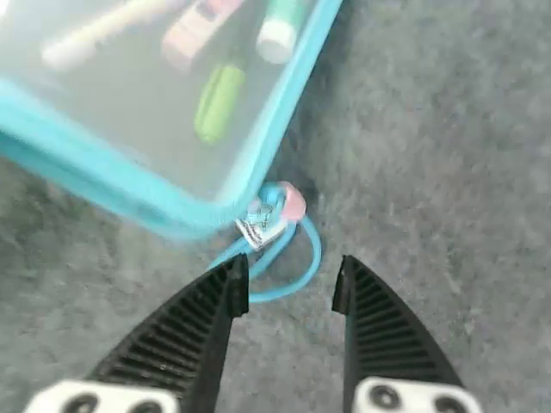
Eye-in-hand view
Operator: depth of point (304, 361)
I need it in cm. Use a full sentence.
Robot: The range from the camera to point (304, 361) is 25.3 centimeters.
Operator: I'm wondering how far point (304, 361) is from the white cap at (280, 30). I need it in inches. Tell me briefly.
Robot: Straight-line distance, the white cap at (280, 30) to point (304, 361): 7.9 inches.
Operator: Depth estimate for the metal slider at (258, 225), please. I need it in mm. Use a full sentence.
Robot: The depth of the metal slider at (258, 225) is 240 millimeters.
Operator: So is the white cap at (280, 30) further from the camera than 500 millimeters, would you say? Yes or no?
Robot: no
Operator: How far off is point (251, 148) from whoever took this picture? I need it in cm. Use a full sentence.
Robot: The depth of point (251, 148) is 18.5 centimeters.
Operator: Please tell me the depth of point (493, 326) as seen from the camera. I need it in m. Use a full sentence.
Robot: The camera is separated from point (493, 326) by 0.270 meters.
